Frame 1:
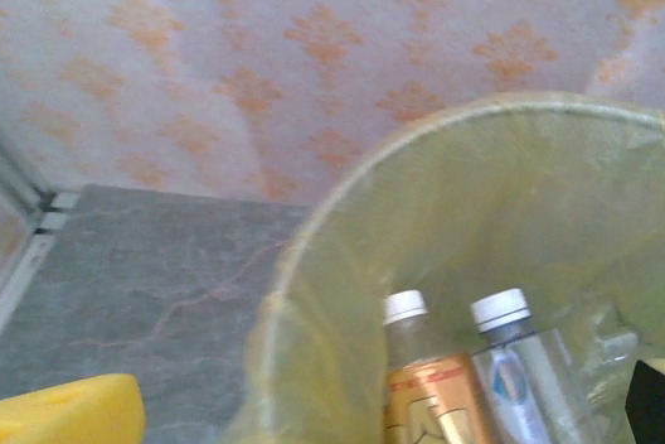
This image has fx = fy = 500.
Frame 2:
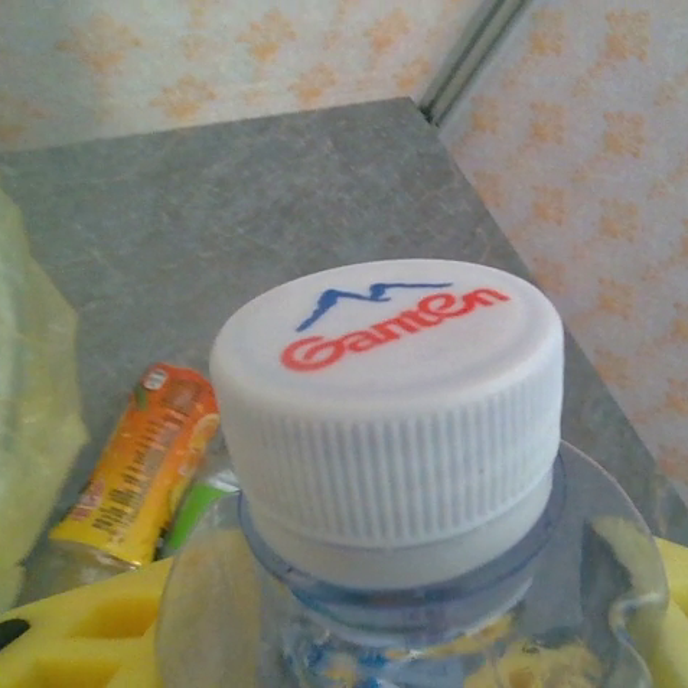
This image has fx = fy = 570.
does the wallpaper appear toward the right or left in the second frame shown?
right
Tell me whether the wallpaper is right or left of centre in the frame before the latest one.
left
